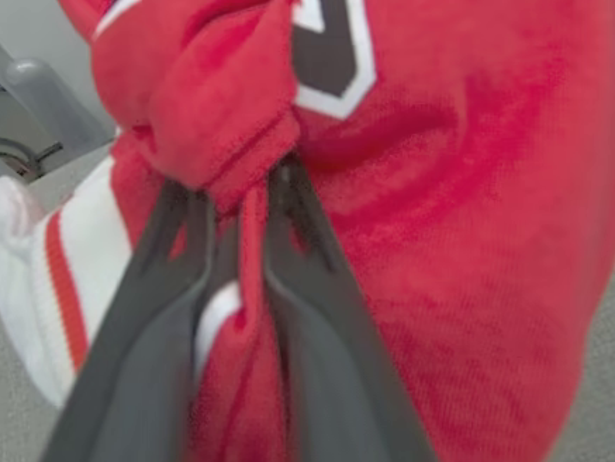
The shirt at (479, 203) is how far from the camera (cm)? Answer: Its depth is about 10.4 centimeters.
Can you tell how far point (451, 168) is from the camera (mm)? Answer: Depth: 104 millimeters.
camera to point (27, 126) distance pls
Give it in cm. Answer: About 86.9 centimeters.
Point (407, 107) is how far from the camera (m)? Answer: Approximately 0.098 meters.
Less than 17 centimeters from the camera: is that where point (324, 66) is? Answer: Yes.
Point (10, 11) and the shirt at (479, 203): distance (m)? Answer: Best guess: 0.540 meters.
